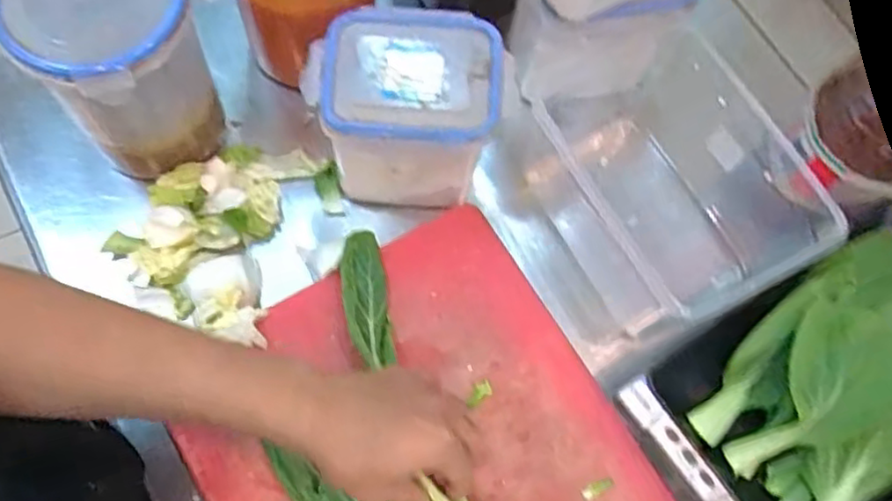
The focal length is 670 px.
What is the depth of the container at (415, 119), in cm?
51.6
